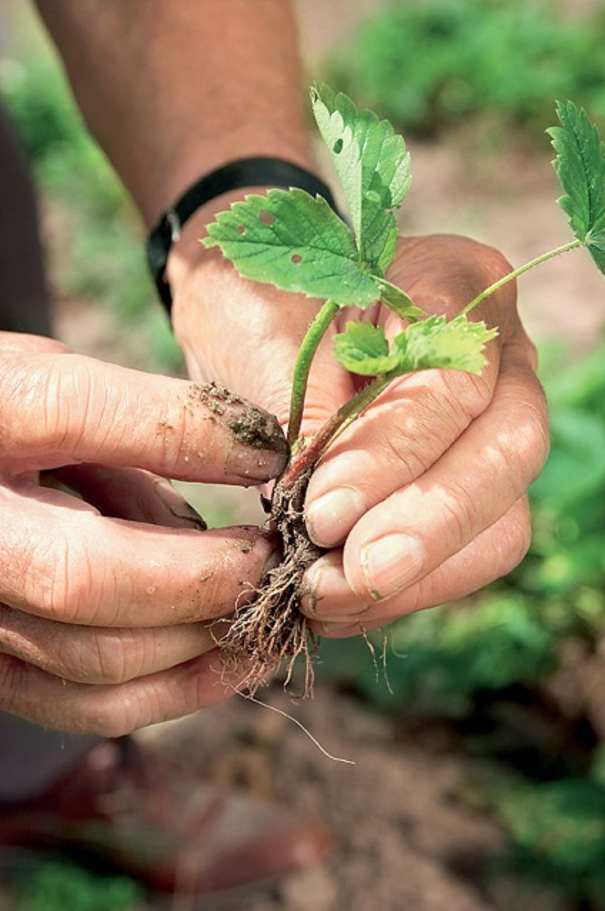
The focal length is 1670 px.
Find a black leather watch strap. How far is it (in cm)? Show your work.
Pixel: (214, 189)
Endpoints: (147, 250), (290, 162)
Span in the image = √((290 - 147)² + (250 - 162)²) = 168 px
Real span ≈ 4.8 cm
Distance = focal length × real span / span in the image = 1670 × 4.8 / 168 = 47.7 cm
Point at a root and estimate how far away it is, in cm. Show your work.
Pixel: (277, 603)
Endpoints: (254, 691), (306, 471)
Span in the image = √((306 - 254)² + (691 - 471)²) = 226 px
Real span ≈ 5.4 cm
Distance = focal length × real span / span in the image = 1670 × 5.4 / 226 = 39.9 cm
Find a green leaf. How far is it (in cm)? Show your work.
Pixel: (365, 172)
Endpoints: (343, 94), (390, 263)
Span in the image = √((390 - 343)² + (263 - 94)²) = 175 px
Real span ≈ 3.8 cm
Distance = focal length × real span / span in the image = 1670 × 3.8 / 175 = 36.3 cm
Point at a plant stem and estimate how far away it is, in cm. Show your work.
Pixel: (306, 366)
Endpoints: (288, 443), (327, 300)
Span in the image = √((327 - 288)² + (443 - 300)²) = 148 px
Real span ≈ 3.3 cm
Distance = focal length × real span / span in the image = 1670 × 3.3 / 148 = 37.2 cm
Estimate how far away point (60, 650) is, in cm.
39.0
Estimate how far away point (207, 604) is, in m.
0.391
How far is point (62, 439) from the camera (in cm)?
37.8
